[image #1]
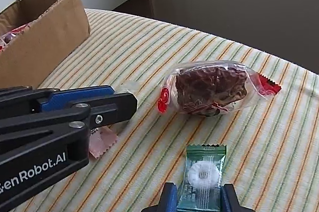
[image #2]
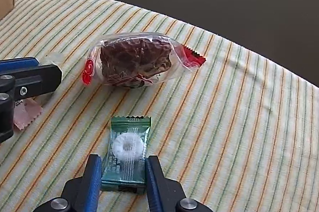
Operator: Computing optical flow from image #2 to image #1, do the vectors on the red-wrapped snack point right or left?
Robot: Right
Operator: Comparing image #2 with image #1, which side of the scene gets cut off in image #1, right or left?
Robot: Right
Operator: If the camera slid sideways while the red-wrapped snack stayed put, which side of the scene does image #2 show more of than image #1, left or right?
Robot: Right
